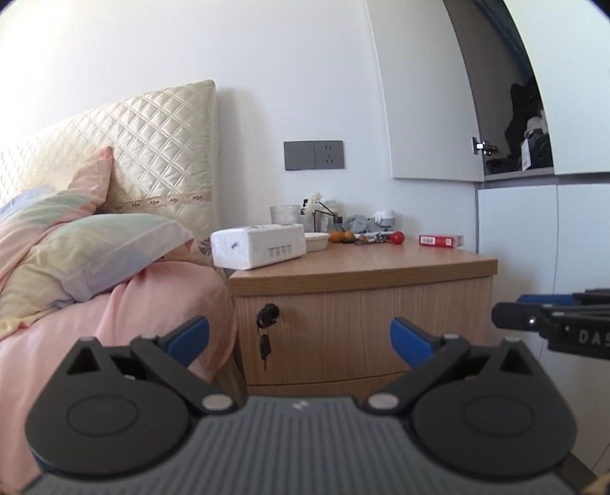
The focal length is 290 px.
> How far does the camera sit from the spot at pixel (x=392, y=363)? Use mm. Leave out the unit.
385
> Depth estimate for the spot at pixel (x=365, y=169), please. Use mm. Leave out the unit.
788
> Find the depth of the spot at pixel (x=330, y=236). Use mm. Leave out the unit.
681
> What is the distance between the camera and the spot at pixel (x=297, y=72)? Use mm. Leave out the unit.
731
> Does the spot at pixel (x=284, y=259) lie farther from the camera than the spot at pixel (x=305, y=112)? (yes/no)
No.
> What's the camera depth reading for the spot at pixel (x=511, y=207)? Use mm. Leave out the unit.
647
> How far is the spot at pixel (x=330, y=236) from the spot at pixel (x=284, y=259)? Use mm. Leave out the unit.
261
